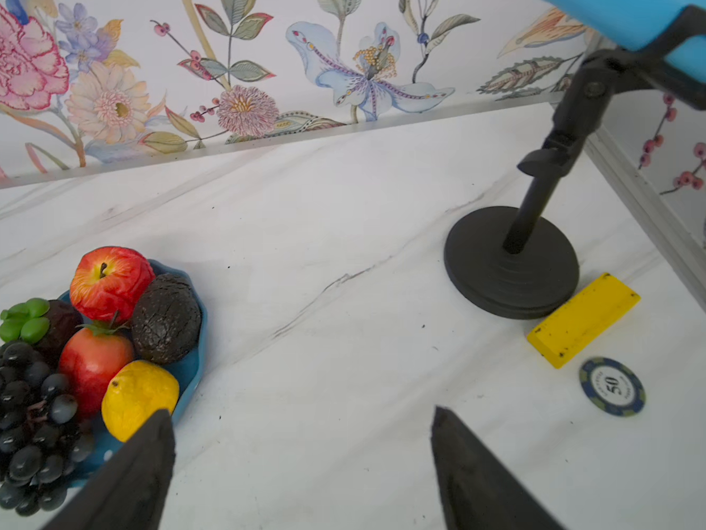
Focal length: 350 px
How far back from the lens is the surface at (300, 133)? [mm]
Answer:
~521 millimeters
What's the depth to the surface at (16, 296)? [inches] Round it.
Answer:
~15 inches
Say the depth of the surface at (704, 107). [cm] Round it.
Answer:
~20 centimeters
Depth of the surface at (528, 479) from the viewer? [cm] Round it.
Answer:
~28 centimeters
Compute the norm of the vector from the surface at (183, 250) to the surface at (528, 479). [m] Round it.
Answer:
~0.38 meters
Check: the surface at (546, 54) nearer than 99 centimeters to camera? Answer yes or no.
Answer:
yes
